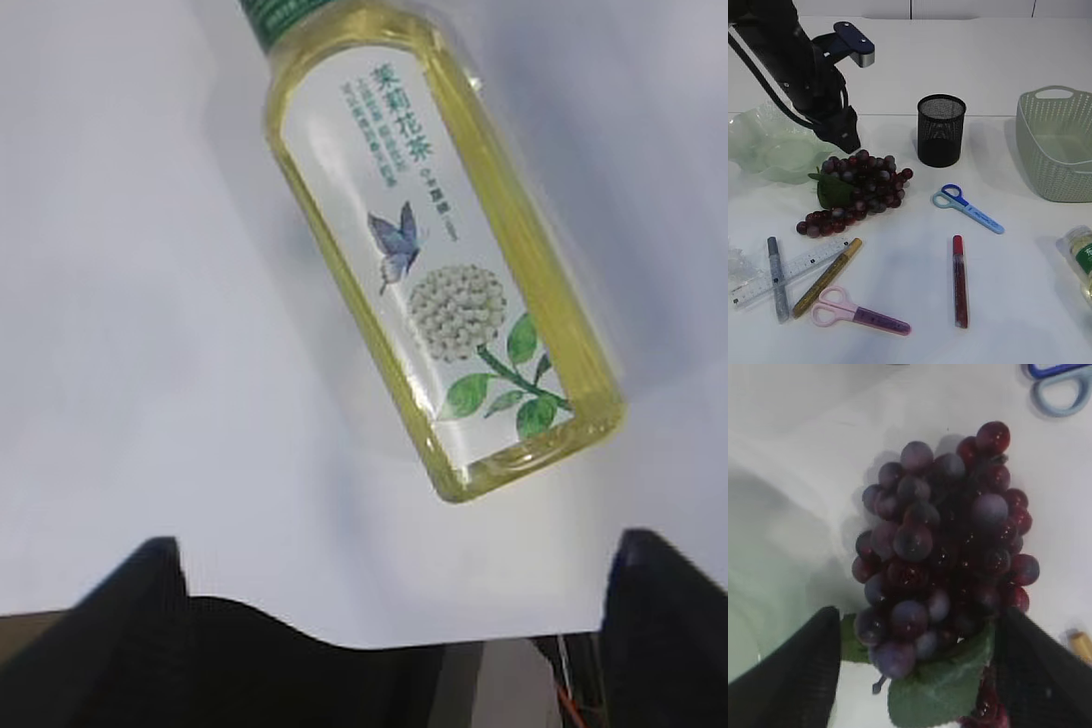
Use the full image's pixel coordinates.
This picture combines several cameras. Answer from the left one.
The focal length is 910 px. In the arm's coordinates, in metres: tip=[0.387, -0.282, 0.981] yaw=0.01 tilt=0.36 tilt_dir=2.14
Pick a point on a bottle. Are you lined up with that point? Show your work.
Bottle: pixel (435, 264)
Where the gripper would land: (476, 405)
Gap right in the image ≈ -0.012 m
Gap up in the image ≈ 0.037 m
Image right, in the arm's axes = (cos(yaw), sin(yaw)) = (cos(0.01), sin(0.01)) = (1.000, 0.010)
Image up, in the arm's axes = (-sin(yaw), cos(yaw)) = (-0.010, 1.000)
Move = gap right · image right + gap up · image up = -0.012 · (1.000, 0.010) + 0.037 · (-0.010, 1.000) = (-0.012, 0.037) m
Goal = tip + move = (0.387, -0.282) + (-0.012, 0.037) = (0.375, -0.245) m
Distance to move = √((-0.012)² + 0.037²) = 0.039 m
Lined up (within 0.02 m)? 0.039 ≥ 0.02, so no
